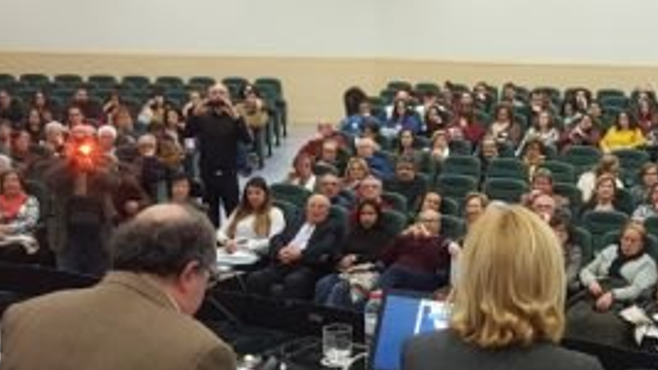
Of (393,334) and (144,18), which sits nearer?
(393,334)

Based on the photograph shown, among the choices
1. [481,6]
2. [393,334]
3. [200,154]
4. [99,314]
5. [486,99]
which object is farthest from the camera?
[481,6]

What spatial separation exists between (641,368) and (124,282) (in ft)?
4.82

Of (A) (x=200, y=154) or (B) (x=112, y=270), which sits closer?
(B) (x=112, y=270)

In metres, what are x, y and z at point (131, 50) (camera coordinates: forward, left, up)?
(18.93, 3.18, 2.21)

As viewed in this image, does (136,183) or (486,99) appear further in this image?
(486,99)

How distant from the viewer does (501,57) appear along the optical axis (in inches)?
678

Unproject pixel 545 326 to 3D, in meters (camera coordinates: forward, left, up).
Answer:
(2.14, -0.43, -0.28)

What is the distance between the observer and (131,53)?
18.9 meters

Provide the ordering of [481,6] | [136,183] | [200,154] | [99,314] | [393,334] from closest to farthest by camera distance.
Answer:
[99,314] < [393,334] < [136,183] < [200,154] < [481,6]

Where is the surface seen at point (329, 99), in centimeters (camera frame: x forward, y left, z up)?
(1821, -2, 139)

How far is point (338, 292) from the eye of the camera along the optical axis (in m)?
6.79

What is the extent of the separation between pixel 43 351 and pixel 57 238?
17.2ft

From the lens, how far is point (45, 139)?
11808 mm

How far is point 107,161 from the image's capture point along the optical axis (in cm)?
790

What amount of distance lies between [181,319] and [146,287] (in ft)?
0.39

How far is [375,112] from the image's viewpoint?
45.9ft

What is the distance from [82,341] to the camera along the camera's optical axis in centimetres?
239

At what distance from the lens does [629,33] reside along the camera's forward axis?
630 inches

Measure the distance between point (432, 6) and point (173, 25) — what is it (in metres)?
4.31

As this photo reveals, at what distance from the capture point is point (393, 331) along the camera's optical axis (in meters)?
3.32

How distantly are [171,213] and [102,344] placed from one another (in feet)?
1.17

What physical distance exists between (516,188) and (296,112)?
10014mm
